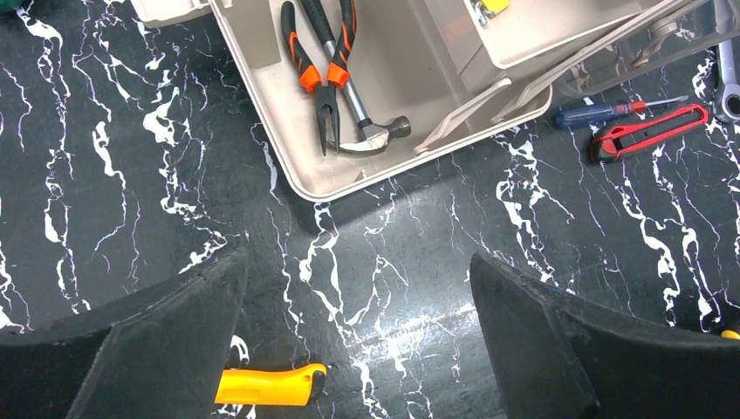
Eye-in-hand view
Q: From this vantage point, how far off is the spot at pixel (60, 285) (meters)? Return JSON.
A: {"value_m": 0.323}
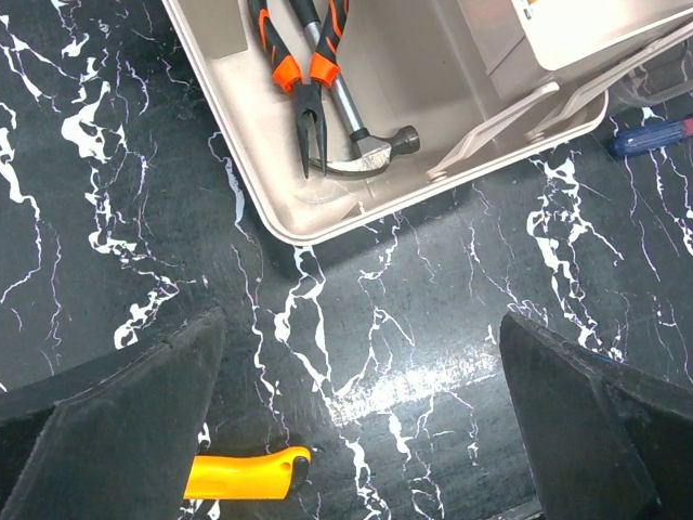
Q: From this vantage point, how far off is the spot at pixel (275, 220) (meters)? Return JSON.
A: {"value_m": 0.243}
